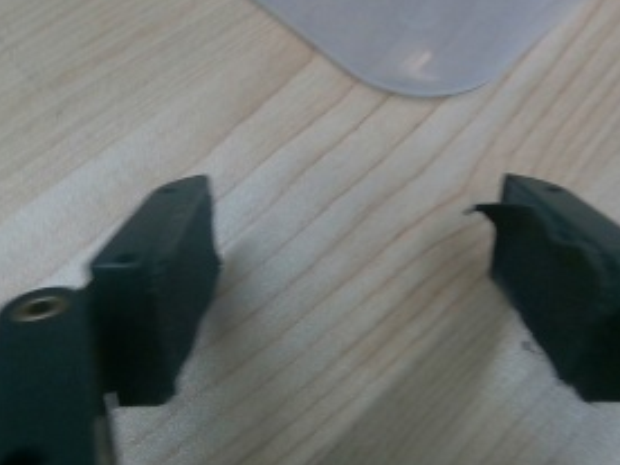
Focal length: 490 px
1. Depth to the spot at pixel <228, 443>, please.
Estimated at 98 millimetres.
2. what is distance of the spot at pixel <187, 295> to the camera
About 80 millimetres from the camera.
3. How far does the camera sit from the spot at pixel <331, 34>?
133 millimetres, roughly.
4. need distance the spot at pixel <293, 400> to the spot at pixel <302, 95>
Close to 76 millimetres.
5. Let me know the depth of the spot at pixel <302, 95>.
Somewhere near 128 millimetres.
